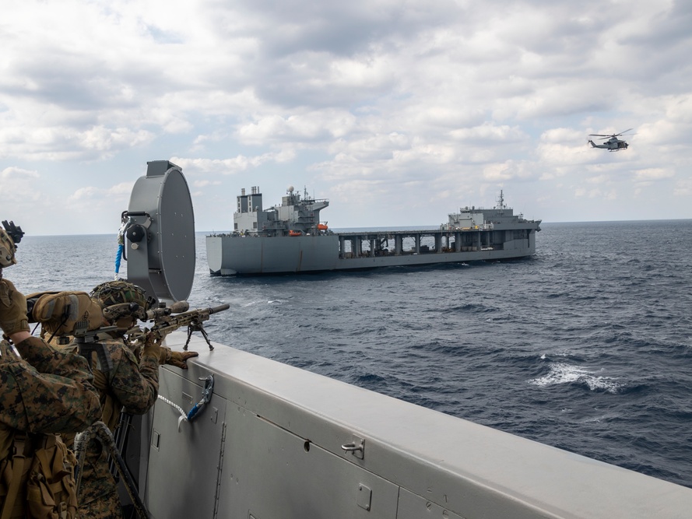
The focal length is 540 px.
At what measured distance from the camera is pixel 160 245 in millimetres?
4545

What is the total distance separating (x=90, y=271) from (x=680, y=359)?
4841 cm

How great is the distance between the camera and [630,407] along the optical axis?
12489 mm

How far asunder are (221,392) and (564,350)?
1736 centimetres

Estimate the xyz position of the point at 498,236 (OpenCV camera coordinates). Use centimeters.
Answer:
(1793, -274, 6413)

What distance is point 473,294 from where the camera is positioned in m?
35.6

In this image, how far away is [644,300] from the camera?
29.8 m

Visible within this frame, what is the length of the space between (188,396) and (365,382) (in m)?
11.9

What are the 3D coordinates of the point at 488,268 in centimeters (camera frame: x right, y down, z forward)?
(1434, 87, 5492)

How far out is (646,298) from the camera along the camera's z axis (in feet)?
101

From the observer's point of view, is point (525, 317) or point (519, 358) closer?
point (519, 358)

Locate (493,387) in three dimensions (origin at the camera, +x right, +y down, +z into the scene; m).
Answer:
(3.89, 3.38, 14.35)

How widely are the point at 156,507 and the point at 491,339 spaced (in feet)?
60.8

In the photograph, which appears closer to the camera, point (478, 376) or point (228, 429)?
point (228, 429)

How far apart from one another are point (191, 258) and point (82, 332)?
247 centimetres

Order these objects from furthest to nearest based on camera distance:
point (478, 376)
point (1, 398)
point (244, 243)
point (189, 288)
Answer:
point (244, 243) → point (478, 376) → point (189, 288) → point (1, 398)

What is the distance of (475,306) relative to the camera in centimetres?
3001

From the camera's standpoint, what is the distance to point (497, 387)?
14408 millimetres

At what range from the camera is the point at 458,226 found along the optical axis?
215 ft

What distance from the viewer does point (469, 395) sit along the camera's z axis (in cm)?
1366

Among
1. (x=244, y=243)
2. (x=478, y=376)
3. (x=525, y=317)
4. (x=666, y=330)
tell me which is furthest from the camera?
(x=244, y=243)

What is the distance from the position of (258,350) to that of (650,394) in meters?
13.0

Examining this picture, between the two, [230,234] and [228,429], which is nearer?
[228,429]
